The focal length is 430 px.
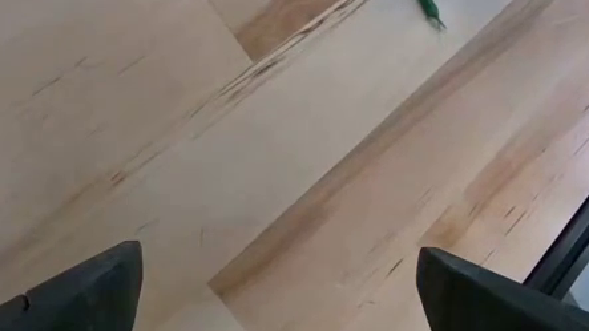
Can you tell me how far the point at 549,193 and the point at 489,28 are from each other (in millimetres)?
77

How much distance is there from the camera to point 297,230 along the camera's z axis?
0.143m

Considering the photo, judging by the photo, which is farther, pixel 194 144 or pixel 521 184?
pixel 521 184

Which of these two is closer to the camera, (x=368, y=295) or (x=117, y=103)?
(x=117, y=103)

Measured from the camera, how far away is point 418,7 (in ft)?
0.580

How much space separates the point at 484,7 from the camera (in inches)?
7.64

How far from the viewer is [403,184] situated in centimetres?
16.5

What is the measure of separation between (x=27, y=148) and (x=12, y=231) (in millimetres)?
22

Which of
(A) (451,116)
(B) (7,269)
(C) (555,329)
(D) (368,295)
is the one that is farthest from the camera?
(A) (451,116)

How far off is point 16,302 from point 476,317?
85 millimetres

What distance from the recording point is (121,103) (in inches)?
4.73

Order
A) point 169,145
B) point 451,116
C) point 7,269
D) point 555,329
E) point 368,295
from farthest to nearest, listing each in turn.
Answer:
point 451,116
point 368,295
point 169,145
point 7,269
point 555,329

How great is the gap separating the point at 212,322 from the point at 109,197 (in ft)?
0.158

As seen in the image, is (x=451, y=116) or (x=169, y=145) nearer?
(x=169, y=145)

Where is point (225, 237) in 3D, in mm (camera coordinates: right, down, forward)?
(-22, 22, 131)

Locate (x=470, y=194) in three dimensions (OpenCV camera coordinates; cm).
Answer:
(6.9, 1.2, 17.9)

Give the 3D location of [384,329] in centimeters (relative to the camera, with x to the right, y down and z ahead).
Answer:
(3.2, 5.9, 15.5)

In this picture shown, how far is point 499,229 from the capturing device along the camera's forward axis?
185 mm

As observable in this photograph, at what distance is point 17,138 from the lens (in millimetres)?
106

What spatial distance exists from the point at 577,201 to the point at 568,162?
18mm

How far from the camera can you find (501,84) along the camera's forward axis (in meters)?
0.194

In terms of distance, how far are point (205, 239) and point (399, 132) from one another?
0.084 meters

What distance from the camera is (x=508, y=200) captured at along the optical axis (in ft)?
0.621
